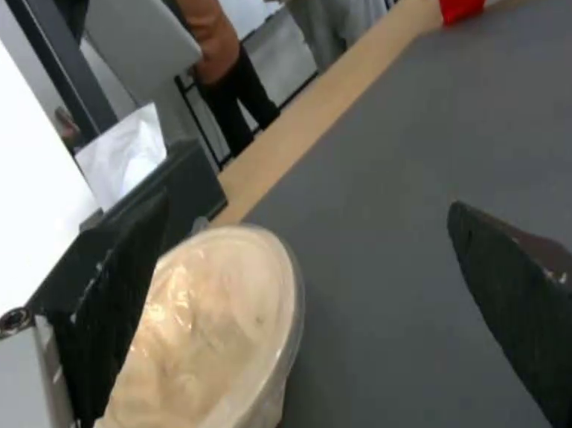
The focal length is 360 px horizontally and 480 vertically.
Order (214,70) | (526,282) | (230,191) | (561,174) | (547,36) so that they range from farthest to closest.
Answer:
(214,70) → (230,191) → (547,36) → (561,174) → (526,282)

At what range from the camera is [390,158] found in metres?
0.399

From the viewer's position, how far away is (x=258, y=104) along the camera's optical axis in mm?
2435

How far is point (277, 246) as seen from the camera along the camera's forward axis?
0.251 m

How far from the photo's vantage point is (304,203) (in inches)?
17.03

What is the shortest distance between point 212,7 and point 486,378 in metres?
2.192

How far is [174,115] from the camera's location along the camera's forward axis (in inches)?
111.87

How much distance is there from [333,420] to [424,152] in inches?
9.38

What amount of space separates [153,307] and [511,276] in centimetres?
28.2

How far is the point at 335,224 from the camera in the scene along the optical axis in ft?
1.206

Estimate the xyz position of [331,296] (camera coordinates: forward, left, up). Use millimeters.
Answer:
(297, -37, -50)

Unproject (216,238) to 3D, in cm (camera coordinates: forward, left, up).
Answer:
(31.6, 6.1, -1.6)

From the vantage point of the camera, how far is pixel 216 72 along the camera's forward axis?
7.281 feet

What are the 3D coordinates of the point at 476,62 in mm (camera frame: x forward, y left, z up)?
(453, -238, 143)

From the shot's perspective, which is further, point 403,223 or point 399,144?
point 399,144

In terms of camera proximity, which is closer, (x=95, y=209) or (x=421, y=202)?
(x=421, y=202)

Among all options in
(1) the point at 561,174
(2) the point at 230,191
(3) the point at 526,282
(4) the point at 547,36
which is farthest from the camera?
(2) the point at 230,191

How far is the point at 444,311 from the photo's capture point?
23.3 cm

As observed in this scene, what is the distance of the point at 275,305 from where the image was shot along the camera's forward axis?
0.231 m

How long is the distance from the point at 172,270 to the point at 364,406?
0.192 m

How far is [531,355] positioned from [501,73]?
38.8cm

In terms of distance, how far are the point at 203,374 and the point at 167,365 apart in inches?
1.44

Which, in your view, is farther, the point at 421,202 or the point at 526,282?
the point at 421,202
